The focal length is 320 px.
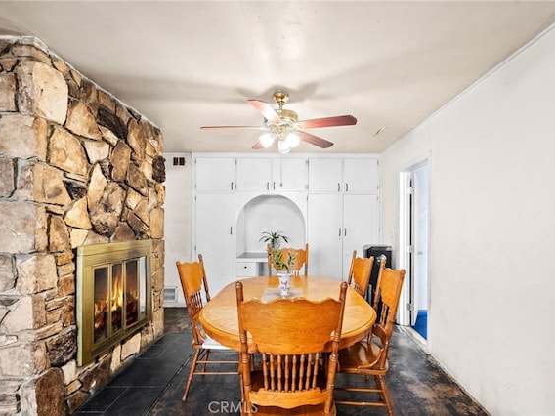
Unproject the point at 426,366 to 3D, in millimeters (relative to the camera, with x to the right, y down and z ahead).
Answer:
(1384, 1472, 2913)

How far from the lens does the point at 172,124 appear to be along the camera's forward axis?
363 cm

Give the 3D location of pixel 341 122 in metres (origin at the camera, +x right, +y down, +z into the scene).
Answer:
(0.47, -0.63, 2.34)

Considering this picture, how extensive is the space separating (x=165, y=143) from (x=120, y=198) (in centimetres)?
182

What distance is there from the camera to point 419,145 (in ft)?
11.3

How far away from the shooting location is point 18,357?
1.91m

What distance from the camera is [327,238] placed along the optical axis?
16.4 ft

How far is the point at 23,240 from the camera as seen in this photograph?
1.92 meters

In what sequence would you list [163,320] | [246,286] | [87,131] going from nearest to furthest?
1. [87,131]
2. [246,286]
3. [163,320]

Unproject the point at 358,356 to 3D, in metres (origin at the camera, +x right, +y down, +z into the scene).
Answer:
(0.54, 0.99, 2.11)

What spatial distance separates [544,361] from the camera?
1.68 meters

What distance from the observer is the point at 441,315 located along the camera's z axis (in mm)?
2882

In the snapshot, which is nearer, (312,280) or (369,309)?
(369,309)

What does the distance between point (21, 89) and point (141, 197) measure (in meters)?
1.46

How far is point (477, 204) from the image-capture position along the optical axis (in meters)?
2.33

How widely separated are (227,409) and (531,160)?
2560 mm

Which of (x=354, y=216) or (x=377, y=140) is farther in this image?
(x=354, y=216)

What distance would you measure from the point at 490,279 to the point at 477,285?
0.60 feet

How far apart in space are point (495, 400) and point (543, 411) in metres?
0.44

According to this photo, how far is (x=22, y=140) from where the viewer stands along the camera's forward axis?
1.94 meters

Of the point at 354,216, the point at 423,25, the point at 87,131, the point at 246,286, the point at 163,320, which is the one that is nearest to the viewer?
the point at 423,25

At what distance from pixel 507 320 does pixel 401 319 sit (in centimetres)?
228

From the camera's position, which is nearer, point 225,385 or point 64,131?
point 64,131
